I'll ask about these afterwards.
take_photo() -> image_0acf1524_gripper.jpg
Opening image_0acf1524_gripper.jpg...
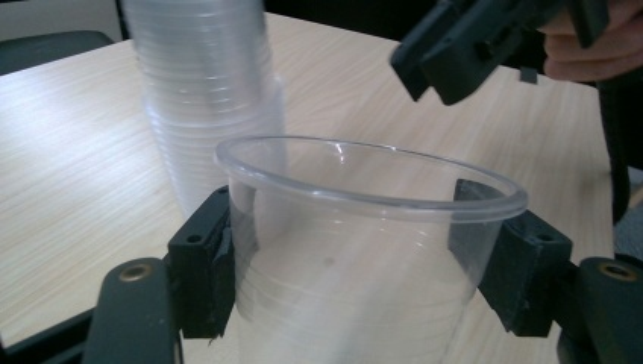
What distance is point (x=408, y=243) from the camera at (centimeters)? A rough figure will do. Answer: Its depth is about 6 centimeters.
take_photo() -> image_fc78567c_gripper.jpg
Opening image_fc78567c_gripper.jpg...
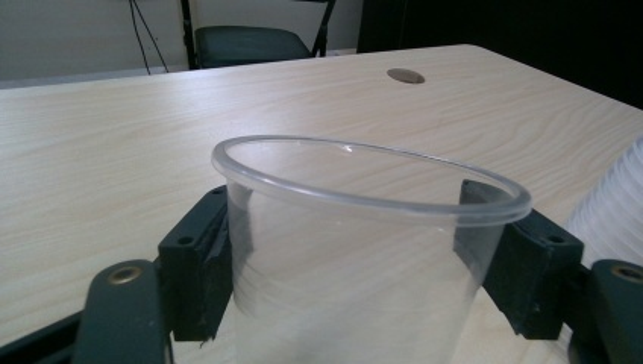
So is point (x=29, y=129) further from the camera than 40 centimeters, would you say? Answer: No.
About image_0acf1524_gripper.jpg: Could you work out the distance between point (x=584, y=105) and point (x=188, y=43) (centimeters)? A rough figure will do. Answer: Close to 43 centimeters.
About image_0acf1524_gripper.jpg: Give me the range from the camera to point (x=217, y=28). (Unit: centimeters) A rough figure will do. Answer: It's about 13 centimeters away.
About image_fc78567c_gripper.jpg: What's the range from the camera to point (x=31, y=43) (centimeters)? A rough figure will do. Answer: Around 107 centimeters.
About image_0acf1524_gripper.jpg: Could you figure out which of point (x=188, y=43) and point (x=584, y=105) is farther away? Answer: Point (x=584, y=105), by depth.
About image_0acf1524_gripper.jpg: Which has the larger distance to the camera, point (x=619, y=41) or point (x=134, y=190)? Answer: Point (x=134, y=190) lies farther out.
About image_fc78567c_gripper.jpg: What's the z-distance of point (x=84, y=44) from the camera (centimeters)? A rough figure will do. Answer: It's roughly 112 centimeters from the lens.
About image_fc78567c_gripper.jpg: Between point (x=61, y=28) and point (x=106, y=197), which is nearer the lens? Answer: Point (x=106, y=197), I think.
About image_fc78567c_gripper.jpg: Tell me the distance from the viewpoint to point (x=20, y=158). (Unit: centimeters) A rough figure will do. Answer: 22 centimeters from the camera.
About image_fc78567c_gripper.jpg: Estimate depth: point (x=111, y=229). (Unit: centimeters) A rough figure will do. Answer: It's about 18 centimeters away.
